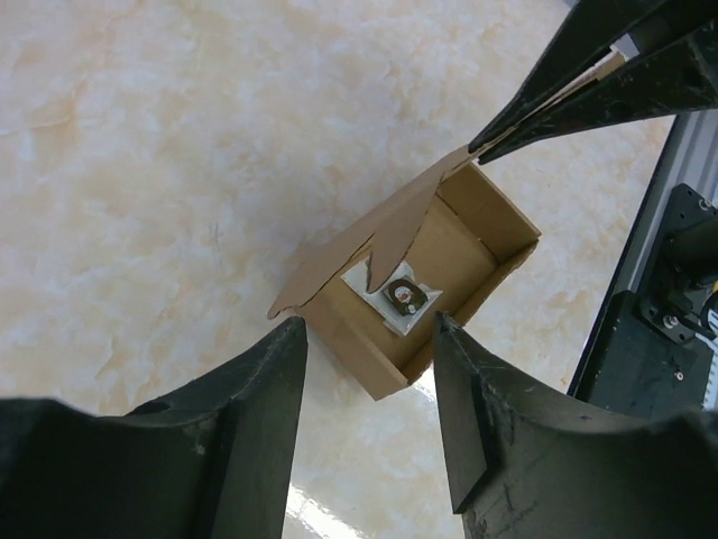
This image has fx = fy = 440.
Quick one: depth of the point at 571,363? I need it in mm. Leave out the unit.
394
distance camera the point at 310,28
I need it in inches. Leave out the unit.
16.4
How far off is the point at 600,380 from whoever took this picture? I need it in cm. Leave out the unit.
39.6
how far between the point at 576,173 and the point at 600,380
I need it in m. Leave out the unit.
0.219
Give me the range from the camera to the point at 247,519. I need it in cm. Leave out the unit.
8.0
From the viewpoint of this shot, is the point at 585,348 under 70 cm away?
Yep
